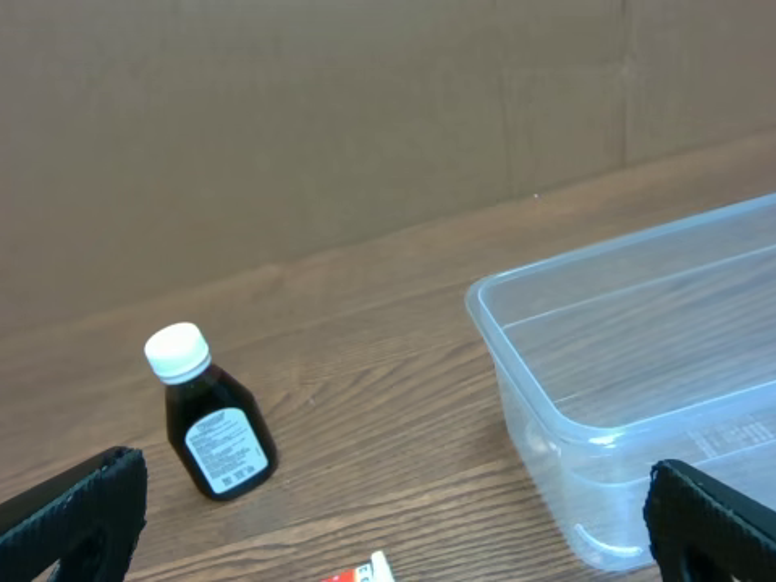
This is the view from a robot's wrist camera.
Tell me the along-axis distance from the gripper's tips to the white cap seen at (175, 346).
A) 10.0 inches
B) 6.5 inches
B)
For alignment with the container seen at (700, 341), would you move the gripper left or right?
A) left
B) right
B)
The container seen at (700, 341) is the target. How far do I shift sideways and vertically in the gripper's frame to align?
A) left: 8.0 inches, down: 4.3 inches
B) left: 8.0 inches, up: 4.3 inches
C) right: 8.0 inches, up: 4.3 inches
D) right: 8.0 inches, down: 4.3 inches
D)
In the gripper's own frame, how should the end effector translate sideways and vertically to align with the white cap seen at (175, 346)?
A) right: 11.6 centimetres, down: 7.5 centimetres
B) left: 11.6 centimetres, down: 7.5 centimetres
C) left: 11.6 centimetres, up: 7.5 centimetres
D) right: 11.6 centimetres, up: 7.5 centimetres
B)
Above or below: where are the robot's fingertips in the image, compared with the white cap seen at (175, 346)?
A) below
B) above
A)
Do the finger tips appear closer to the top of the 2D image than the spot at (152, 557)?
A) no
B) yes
B)
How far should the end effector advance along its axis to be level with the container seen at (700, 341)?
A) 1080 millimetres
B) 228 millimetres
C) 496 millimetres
B)
